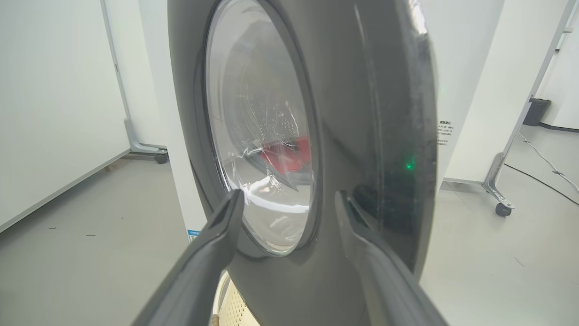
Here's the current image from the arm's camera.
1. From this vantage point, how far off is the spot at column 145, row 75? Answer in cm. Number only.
106
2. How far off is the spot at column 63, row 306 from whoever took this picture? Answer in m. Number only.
0.51
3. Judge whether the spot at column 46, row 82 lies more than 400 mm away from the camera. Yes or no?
Yes
